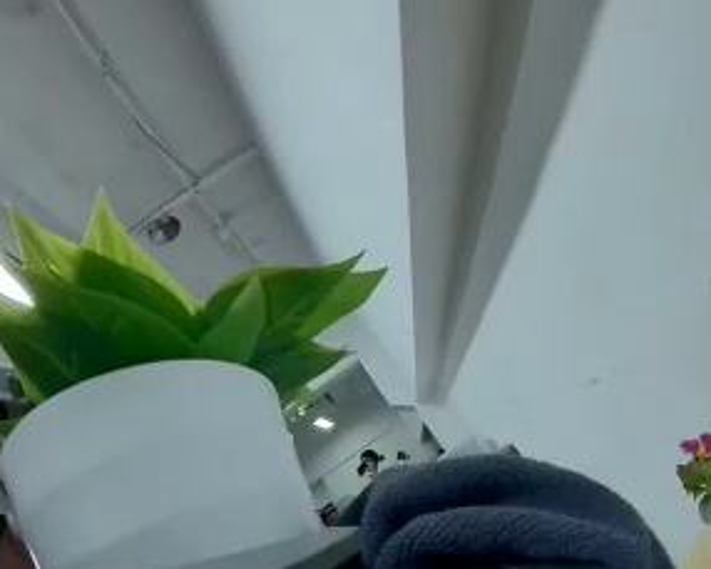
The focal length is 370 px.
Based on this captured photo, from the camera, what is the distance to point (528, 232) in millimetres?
690

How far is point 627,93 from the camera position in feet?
1.169

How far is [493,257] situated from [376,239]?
35.7 cm

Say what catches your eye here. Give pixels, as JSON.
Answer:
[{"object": "dark blue cloth", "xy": [478, 510]}, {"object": "pot", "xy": [152, 465]}]

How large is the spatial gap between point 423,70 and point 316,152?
2.266 feet

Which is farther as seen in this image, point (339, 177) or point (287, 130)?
point (287, 130)

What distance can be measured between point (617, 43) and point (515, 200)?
360 millimetres

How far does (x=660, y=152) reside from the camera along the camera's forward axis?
1.164 ft

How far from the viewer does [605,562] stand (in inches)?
2.17

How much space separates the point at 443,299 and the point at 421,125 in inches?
30.29

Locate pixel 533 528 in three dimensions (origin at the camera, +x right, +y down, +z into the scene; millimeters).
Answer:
(37, 52, 64)

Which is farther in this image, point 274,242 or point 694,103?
point 274,242

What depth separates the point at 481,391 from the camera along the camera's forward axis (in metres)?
1.623

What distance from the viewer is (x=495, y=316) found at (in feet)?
3.413

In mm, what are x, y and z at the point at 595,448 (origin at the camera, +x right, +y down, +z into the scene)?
(680, 454, 866)

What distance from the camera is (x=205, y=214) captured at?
2619 millimetres

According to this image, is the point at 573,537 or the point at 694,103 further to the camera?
the point at 694,103

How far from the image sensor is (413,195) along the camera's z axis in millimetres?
708
